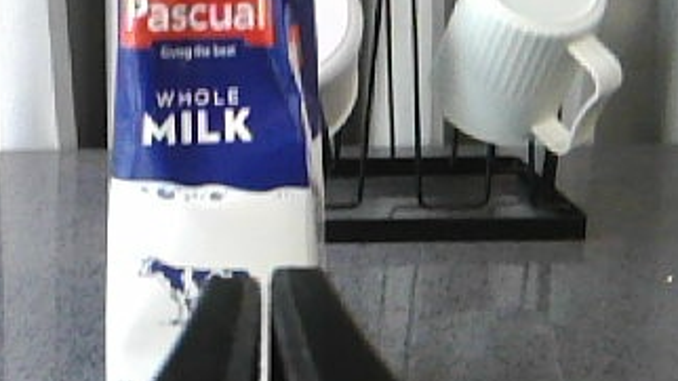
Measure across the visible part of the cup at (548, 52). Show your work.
Actual span ≈ 10.0 cm
Edges: (451, 15), (619, 80)
Span in pixels = √((619 - 451)² + (80 - 15)²) = 180 px
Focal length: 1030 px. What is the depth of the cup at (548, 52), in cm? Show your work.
Depth = focal length · actual span / span in pixels = 1030 · 10.0 / 180 = 57.2 cm
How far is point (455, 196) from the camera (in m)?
0.67
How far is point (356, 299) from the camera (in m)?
0.52
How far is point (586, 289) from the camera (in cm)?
53.9
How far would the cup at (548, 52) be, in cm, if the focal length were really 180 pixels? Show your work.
Depth = focal length · actual span / span in pixels = 180 · 10.0 / 180 = 10.0 cm
